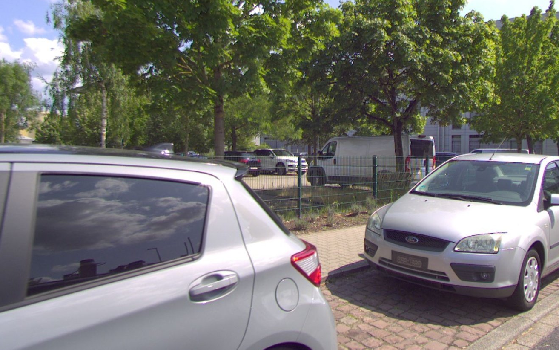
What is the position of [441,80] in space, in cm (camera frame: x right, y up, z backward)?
(441, 246, -1114)

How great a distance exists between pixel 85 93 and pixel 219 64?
1790 cm

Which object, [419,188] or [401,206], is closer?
[401,206]

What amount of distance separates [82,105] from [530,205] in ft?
78.1

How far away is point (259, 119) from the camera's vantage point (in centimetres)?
2559

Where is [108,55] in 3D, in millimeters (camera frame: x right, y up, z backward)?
(-2620, 1777, -6624)

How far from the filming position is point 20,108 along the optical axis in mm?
34581

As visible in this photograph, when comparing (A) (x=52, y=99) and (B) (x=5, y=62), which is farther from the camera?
(B) (x=5, y=62)

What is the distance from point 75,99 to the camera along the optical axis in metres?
23.1

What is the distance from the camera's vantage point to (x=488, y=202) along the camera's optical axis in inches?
175

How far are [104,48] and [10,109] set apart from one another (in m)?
37.9

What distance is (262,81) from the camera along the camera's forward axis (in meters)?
8.25

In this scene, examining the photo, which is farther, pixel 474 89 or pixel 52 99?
pixel 52 99

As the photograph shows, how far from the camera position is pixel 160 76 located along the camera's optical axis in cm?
782

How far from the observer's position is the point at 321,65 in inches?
486

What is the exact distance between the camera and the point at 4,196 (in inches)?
59.1

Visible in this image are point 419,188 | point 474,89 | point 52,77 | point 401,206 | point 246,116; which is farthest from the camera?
point 246,116

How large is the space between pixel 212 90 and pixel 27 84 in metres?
35.1

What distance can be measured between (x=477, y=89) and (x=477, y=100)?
0.30 m

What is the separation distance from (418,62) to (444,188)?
20.0 ft

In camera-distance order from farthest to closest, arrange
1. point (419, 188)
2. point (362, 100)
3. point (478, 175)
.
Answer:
point (362, 100)
point (478, 175)
point (419, 188)

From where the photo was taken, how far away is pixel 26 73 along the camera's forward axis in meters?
37.5

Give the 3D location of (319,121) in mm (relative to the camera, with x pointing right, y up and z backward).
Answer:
(1348, 1711, -13811)
